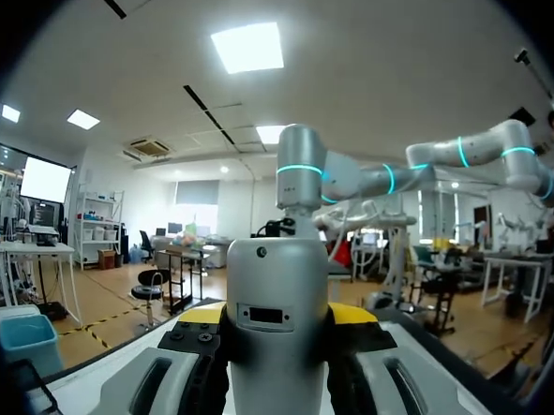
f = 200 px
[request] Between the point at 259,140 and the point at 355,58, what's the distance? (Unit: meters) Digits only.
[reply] 2.285
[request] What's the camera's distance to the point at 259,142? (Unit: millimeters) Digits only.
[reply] 3532
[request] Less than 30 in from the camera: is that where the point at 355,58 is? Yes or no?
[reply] no
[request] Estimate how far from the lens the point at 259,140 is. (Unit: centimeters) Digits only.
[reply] 342.3
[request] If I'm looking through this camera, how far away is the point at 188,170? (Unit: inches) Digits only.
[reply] 182.0
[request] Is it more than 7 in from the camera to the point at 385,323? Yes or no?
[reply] yes
